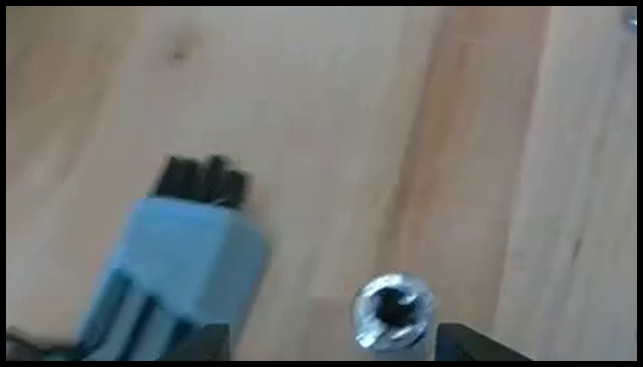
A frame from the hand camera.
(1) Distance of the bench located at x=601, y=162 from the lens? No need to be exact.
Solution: Roughly 14cm from the viewpoint.
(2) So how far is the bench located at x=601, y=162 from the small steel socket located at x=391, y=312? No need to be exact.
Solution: roughly 7cm
